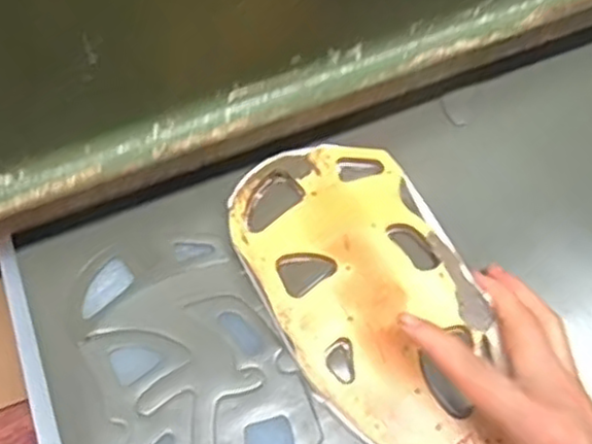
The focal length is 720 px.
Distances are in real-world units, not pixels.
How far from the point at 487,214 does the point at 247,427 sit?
186 mm

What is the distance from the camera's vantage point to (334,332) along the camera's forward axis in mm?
381

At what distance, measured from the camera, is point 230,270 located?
1.377ft

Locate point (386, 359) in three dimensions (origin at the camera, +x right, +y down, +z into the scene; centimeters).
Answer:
(4.7, 7.1, 37.6)

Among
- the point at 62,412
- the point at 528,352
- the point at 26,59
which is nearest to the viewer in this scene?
the point at 26,59

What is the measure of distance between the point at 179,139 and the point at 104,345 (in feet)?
0.404

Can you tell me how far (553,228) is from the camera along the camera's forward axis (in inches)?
16.54

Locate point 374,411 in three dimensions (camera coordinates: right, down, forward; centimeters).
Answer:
(3.9, 9.6, 36.5)

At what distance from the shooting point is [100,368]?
40.0 cm

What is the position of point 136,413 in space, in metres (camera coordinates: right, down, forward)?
(-0.087, 0.104, 0.393)

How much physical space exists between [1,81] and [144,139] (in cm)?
8.4

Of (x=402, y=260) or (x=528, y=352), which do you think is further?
(x=402, y=260)

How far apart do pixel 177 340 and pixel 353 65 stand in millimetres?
183

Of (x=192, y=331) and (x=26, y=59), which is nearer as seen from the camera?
(x=26, y=59)

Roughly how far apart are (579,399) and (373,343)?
10.2 centimetres

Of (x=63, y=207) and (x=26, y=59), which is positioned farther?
(x=63, y=207)

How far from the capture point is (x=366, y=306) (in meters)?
0.386

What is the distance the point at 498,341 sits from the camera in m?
0.372

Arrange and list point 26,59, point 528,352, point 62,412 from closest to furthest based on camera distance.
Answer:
point 26,59, point 528,352, point 62,412

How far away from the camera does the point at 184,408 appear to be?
0.393m

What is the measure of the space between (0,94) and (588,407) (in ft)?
1.017

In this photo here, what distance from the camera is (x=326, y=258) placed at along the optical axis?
1.300 ft

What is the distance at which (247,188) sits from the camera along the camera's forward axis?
416 mm
